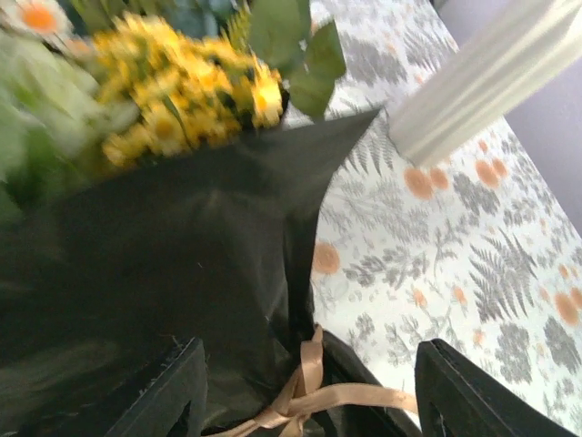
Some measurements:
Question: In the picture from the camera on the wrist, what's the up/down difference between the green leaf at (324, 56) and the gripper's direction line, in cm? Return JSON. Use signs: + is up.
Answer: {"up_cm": 5.9}

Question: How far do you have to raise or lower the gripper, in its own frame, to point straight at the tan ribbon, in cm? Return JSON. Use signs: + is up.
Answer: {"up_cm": -9.9}

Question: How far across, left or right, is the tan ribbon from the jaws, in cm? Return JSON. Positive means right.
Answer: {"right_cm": -0.3}

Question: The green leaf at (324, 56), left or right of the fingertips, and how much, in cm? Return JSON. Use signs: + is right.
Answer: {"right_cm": 0.7}

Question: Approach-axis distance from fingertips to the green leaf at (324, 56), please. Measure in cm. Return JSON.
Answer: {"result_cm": 19.7}

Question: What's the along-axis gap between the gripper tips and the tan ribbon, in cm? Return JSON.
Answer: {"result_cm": 7.3}

